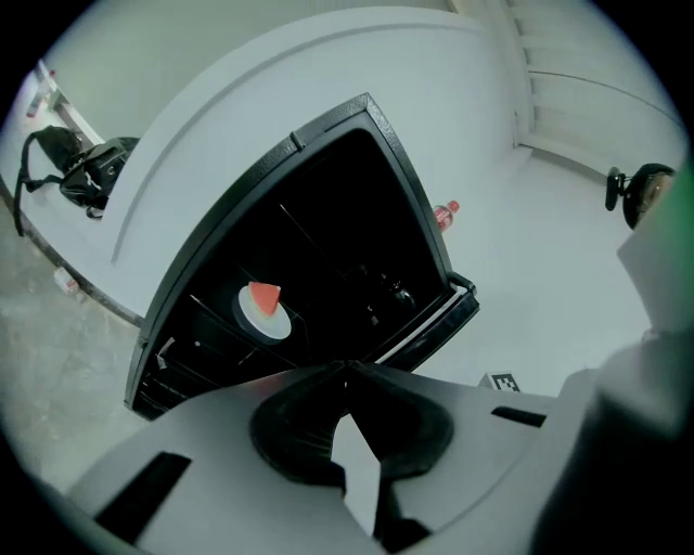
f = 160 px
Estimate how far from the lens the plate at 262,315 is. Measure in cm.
34.0 cm
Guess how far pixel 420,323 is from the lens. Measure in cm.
31.2 cm
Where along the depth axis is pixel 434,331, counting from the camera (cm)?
29.0 cm
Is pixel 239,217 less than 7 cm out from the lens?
nope
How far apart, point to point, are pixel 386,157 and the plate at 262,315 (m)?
0.375 m
